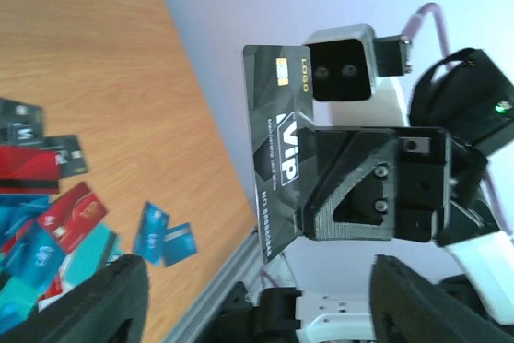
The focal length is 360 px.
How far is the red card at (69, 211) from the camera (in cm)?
43.2
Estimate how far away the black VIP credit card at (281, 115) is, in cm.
15.0
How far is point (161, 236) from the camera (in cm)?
55.3
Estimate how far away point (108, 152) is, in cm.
51.4
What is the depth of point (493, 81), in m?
0.247
